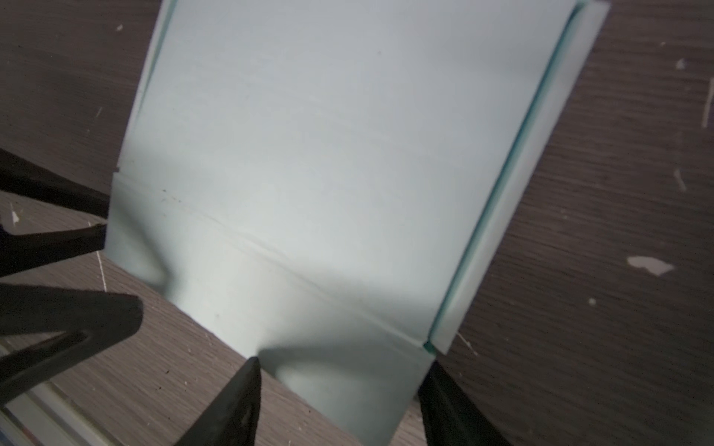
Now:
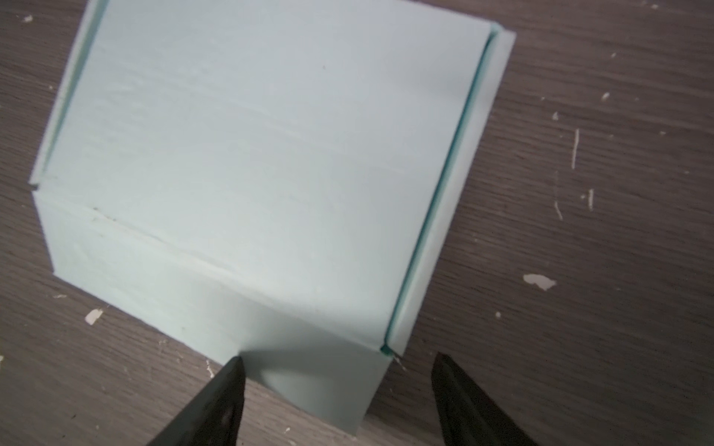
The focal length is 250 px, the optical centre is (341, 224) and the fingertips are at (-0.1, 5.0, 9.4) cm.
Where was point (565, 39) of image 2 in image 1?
out of view
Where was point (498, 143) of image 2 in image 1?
[597, 103]
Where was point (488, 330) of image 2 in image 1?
[579, 319]
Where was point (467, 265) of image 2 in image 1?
[553, 245]
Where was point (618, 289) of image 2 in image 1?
out of view
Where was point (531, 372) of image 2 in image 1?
[635, 369]
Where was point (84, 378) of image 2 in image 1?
[173, 340]
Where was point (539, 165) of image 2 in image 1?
[655, 127]
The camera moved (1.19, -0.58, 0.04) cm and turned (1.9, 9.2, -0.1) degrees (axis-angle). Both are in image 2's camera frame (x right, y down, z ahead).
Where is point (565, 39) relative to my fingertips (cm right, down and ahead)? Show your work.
Same point in image 1: out of view, so can't triangulate
Depth ≈ 11.3 cm
Right of the camera ≈ 10.2 cm
Down from the camera ≈ -7.8 cm
Offset = (right, down, depth) - fingertips = (10.2, -7.8, 11.3) - (-0.1, 5.0, 9.4) = (10.3, -12.8, 1.9) cm
Is that point where the fingertips would close? no
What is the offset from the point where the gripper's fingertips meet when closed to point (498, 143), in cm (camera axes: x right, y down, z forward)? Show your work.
Same point in image 1: (597, 103)
Lens distortion: small
With the camera's turn undone = (597, 103) rotated by (-1.9, -9.2, 0.1) degrees = (523, 128)
Parallax in x = 523 - 498 = 25 px
Pixels from centre = 523 - 341 = 182 px
Depth = (focal length × move right - pixels from centre × move ahead) / parallax = (250 × 1.19 - 182 × 0.04) / 25 = (297.5 - 7.28) / 25 = 290.22 / 25 = 11.6 cm
Right of the camera ≈ 7.3 cm
Down from the camera ≈ -3.6 cm
Offset = (right, down, depth) - fingertips = (7.3, -3.6, 11.6) - (-0.1, 5.0, 9.4) = (7.4, -8.6, 2.2) cm
Is that point where the fingertips would close? no
